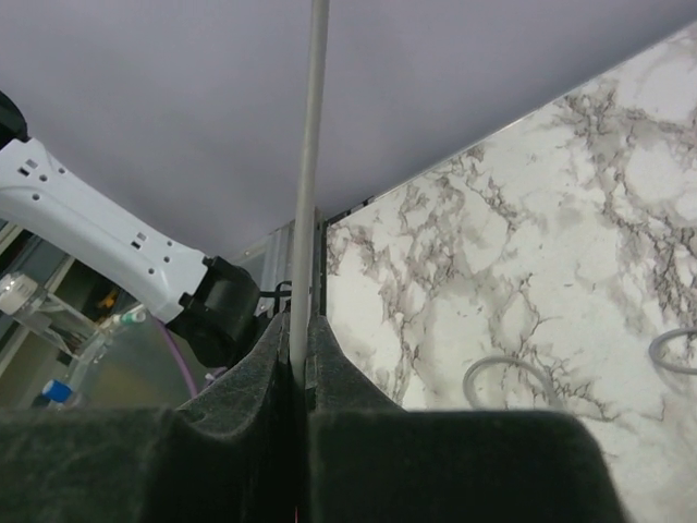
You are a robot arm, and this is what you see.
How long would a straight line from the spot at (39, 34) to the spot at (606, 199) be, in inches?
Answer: roughly 26.4 inches
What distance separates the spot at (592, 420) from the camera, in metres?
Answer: The depth is 0.319 metres.
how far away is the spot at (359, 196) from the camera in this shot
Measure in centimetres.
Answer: 72.8 centimetres from the camera.
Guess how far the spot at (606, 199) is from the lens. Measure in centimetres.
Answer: It's 43.8 centimetres away.
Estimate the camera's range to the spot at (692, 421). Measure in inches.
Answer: Depth: 11.4 inches.
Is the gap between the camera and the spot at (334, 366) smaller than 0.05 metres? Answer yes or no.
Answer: no
